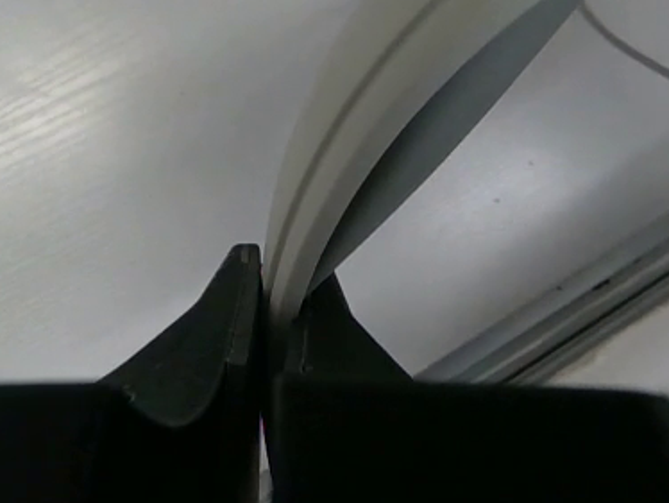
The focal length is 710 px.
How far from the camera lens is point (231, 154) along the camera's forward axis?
0.332m

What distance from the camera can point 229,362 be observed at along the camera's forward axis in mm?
89

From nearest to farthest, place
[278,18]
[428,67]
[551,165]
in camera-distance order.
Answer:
[428,67] < [278,18] < [551,165]

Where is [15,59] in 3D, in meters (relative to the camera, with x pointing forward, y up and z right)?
(0.297, 0.084, -0.140)

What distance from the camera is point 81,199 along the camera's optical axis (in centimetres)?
31.7

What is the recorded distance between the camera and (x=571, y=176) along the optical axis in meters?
0.385

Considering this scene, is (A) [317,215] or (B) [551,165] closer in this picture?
(A) [317,215]

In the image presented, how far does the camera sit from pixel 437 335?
0.383 meters

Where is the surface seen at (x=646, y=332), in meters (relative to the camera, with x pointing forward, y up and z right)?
(0.413, -0.046, 0.179)

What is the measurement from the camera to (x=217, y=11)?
31.6 cm

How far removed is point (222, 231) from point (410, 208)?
0.319 feet

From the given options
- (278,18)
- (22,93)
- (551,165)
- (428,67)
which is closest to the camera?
(428,67)

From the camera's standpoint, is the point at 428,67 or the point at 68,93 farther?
the point at 68,93

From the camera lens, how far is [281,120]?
1.096ft

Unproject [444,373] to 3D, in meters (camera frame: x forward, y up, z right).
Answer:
(0.389, -0.065, 0.059)

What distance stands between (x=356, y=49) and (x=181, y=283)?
252mm

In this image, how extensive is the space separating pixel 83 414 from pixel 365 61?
73 millimetres

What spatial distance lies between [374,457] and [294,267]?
7.2cm

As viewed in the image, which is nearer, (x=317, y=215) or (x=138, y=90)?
(x=317, y=215)

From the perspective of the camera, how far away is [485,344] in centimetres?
39.2

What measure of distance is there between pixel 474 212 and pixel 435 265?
35 millimetres

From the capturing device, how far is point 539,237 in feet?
1.271
